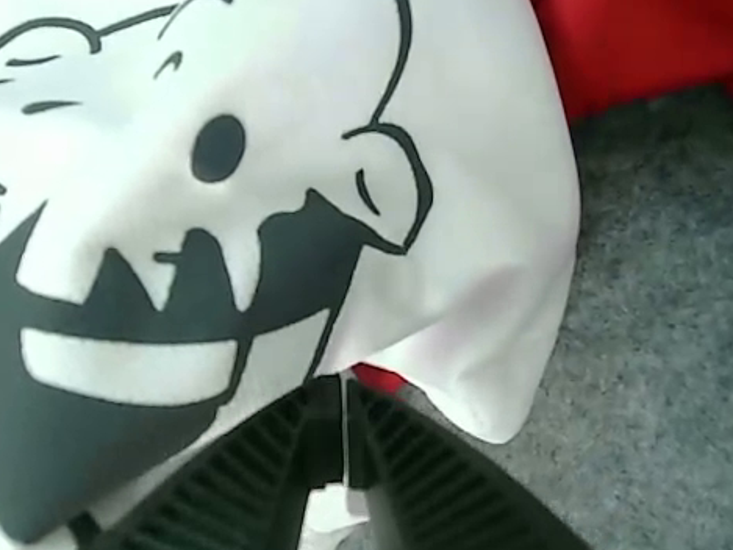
Find the distance between the white shirt at pixel 475,211 and the camera.
Roughly 5.4 inches.
Tell me how far into the scene the spot at pixel 80,492 sits, measured from the camera.
Roughly 4.0 inches.
Between the spot at pixel 327,432 and the spot at pixel 616,177, how much farther out is the latter?
Roughly 2.8 inches.
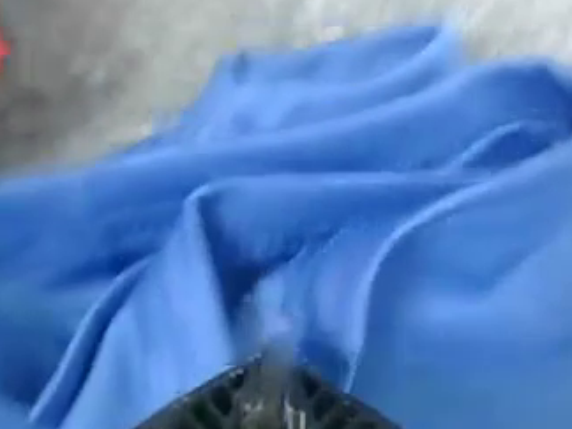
Find the distance between the spot at pixel 509,25 and the camera.
Roughly 6.3 inches.
Tell me how far into the scene the spot at pixel 472,30 sits, measured from the camera.
Roughly 6.3 inches.
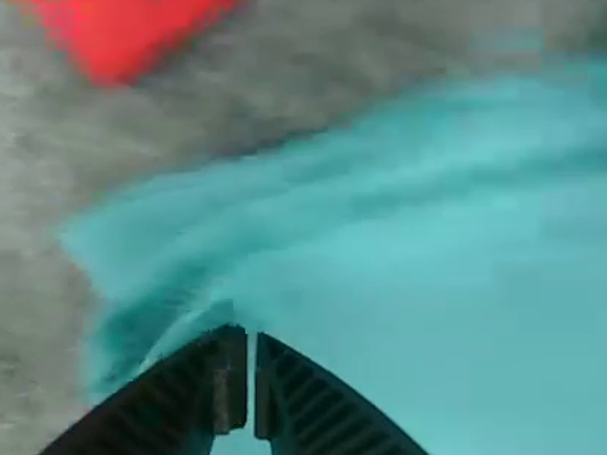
Find the distance between the spot at pixel 49,3 and the camera.
Roughly 4.8 inches.
Tell me how far into the scene the spot at pixel 495,127 sits, measured from the camera.
Roughly 4.9 inches.
